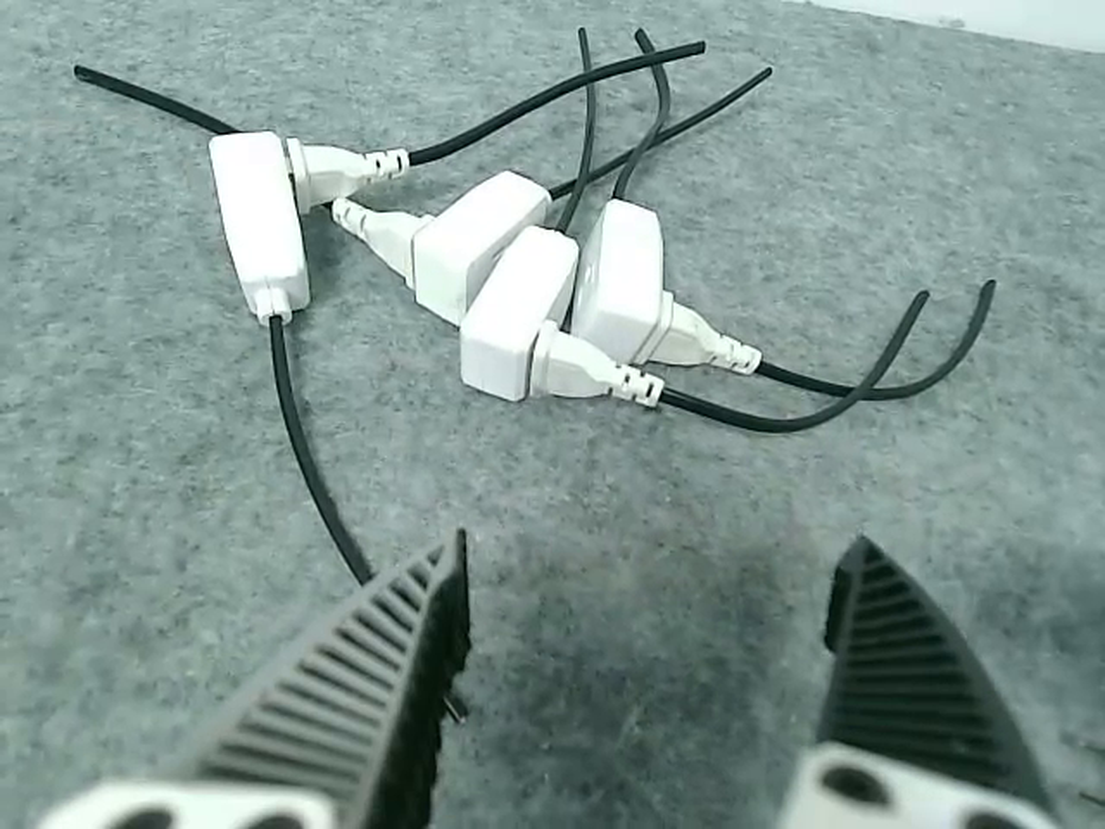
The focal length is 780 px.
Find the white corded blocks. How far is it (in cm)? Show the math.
Position in the image: (518, 301)
Opposite edges: (480, 389), (553, 234)
Size in pixels = √((553 − 480)² + (389 − 234)²) = 171 px
Real size ≈ 4.5 cm
Depth = focal length × real size / size in pixels = 780 × 4.5 / 171 = 20.5 cm
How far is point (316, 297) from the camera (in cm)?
21.2
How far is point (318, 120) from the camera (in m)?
0.24
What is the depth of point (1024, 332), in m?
0.24
